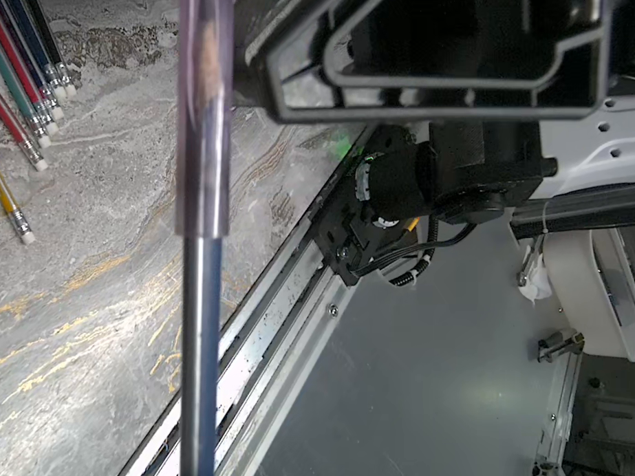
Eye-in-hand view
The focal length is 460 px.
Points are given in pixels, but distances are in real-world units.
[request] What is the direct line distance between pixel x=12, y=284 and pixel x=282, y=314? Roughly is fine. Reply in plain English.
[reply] 21 centimeters or so.
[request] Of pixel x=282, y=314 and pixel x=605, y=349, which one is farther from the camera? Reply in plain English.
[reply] I think pixel x=605, y=349.
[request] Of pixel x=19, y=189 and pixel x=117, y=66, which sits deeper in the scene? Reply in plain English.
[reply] Pixel x=117, y=66 is the farther one.
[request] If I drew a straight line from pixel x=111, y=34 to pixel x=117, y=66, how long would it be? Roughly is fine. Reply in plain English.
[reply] approx 2 centimeters
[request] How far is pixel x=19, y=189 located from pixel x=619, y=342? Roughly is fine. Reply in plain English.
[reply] I get 88 centimeters.
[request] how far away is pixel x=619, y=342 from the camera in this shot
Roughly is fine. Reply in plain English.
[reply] Depth: 84 centimeters.
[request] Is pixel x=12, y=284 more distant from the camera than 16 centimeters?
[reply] yes
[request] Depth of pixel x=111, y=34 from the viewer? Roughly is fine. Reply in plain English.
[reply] Maybe 29 centimeters.
